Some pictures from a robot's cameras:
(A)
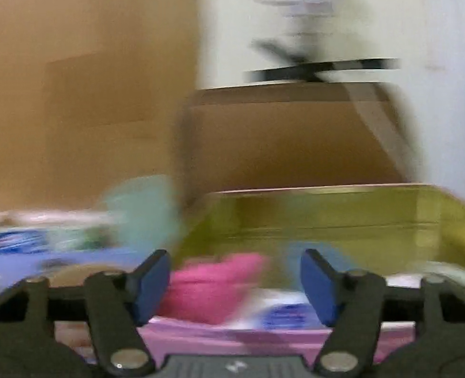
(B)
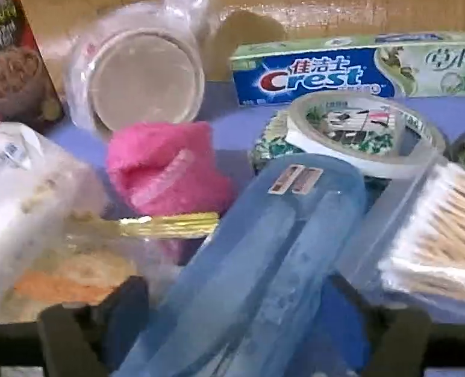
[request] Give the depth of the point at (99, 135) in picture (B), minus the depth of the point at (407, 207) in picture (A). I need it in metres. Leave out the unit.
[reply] -0.144
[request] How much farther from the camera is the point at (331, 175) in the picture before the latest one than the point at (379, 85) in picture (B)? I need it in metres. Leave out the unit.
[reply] 0.229
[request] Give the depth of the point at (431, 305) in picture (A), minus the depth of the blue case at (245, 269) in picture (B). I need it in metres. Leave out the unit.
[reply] -0.091
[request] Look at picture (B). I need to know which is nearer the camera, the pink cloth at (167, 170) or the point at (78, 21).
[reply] pink cloth at (167, 170)
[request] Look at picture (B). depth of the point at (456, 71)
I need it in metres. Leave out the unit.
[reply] 0.264
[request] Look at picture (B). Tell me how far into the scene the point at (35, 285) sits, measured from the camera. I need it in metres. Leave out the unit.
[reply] 0.188
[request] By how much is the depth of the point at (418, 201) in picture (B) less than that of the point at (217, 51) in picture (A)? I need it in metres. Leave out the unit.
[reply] 0.348
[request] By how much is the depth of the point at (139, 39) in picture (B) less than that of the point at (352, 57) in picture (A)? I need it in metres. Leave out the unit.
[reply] 0.245
